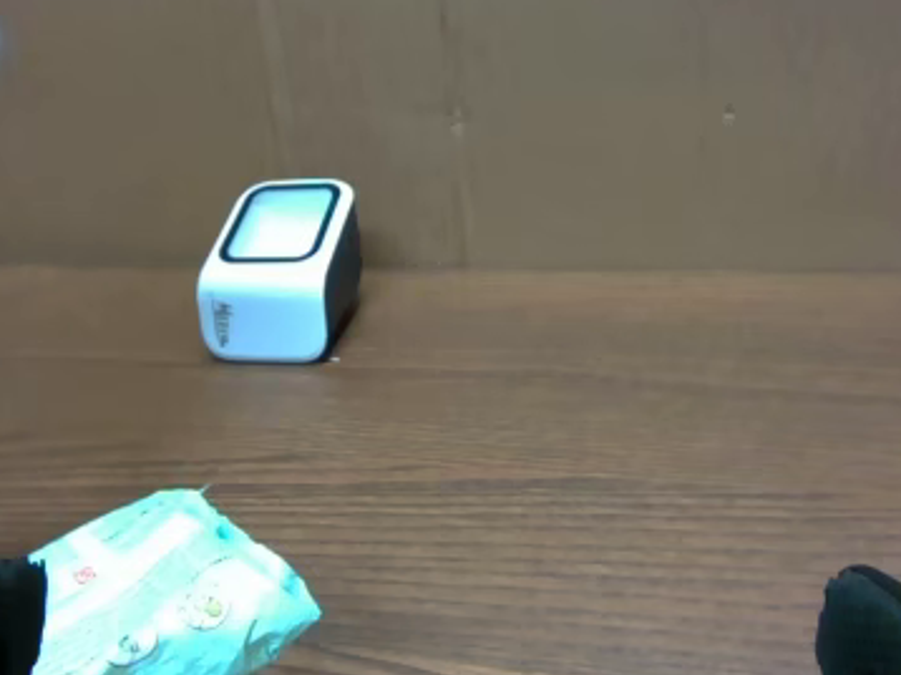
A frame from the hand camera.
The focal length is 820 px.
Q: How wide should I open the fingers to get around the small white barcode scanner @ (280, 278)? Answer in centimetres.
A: Looks like 11cm.
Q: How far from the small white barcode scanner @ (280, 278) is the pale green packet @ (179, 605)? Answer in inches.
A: It comes to 13in.
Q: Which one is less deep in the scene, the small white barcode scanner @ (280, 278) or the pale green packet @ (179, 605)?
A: That would be the pale green packet.
